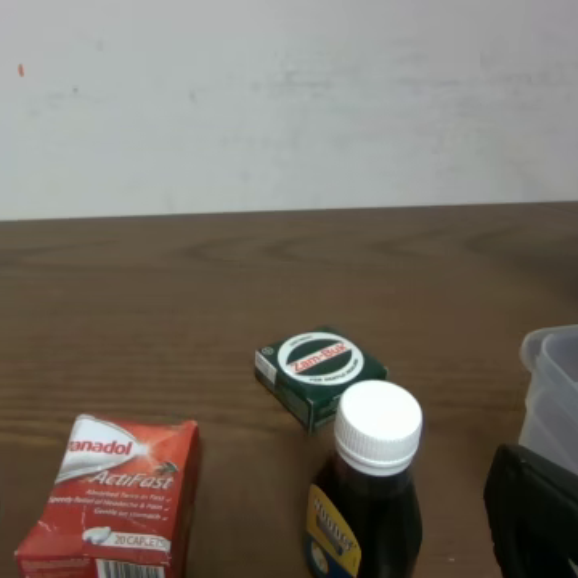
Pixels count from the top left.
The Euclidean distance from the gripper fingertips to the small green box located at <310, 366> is 0.251 m.
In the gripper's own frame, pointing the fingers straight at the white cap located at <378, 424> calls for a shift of 0.053 m right and 0.050 m down.
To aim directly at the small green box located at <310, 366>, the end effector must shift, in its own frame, down.
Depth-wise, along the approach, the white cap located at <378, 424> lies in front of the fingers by 0.072 m.
